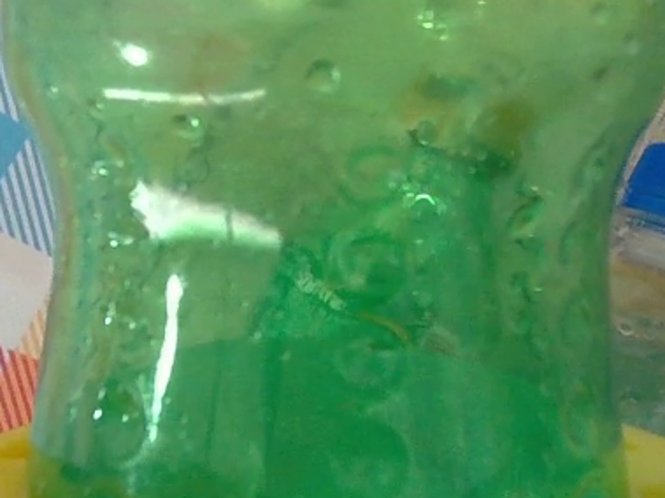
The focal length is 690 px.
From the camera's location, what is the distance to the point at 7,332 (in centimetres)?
59.7

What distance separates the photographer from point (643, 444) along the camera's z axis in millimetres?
81

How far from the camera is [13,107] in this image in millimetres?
555

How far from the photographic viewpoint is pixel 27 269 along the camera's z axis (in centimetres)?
59.5
